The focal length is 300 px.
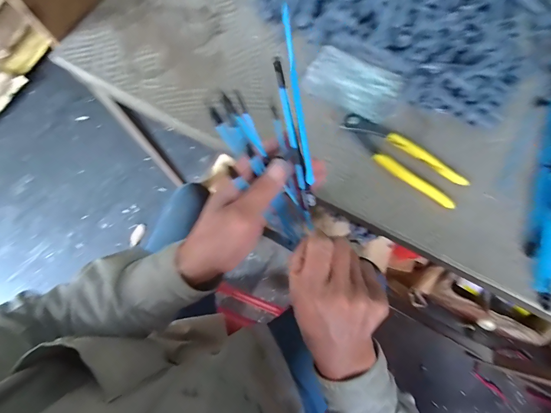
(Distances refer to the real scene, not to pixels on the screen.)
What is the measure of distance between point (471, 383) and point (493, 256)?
87.8cm

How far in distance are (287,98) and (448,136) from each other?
0.263 meters

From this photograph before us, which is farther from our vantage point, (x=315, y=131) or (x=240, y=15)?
(x=240, y=15)

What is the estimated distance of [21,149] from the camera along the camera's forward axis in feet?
3.765

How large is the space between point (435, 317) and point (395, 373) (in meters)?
0.243

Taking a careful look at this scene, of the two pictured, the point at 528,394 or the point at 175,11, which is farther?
the point at 528,394

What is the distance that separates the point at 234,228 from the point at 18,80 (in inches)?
56.94

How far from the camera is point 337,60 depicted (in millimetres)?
417

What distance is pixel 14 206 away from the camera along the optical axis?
108.9cm

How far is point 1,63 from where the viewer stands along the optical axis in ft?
3.707

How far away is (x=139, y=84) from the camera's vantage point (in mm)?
397

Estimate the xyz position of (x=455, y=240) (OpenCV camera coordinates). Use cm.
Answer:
(21.8, 4.2, 36.3)

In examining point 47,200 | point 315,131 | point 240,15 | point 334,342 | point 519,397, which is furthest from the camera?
point 47,200

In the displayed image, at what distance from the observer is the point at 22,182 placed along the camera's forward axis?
1.123m

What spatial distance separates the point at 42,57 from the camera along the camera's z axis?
1.235 metres

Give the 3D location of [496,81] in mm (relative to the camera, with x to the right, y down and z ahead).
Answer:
(281, -158, 382)

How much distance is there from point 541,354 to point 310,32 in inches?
46.96

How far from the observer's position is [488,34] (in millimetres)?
386

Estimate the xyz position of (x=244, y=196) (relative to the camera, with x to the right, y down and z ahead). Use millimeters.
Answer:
(-25, -8, 246)

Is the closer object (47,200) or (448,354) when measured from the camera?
(448,354)

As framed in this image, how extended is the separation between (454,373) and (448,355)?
5.6 cm

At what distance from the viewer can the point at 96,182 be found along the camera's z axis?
1.143 meters

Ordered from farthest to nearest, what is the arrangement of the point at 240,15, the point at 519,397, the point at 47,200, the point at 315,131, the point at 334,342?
the point at 47,200 → the point at 519,397 → the point at 240,15 → the point at 315,131 → the point at 334,342
